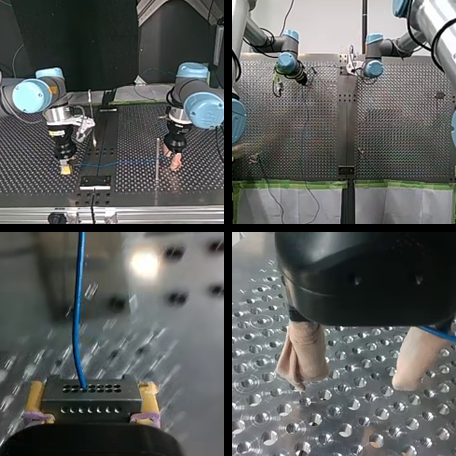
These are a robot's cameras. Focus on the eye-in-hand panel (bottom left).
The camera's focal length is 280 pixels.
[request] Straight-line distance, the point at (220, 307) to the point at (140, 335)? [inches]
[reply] 2.3
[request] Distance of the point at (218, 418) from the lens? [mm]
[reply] 223
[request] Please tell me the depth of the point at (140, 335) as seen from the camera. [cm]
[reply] 19.3
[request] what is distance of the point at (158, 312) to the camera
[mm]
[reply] 192
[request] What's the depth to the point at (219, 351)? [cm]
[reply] 20.9
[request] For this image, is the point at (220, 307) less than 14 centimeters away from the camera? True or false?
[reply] False
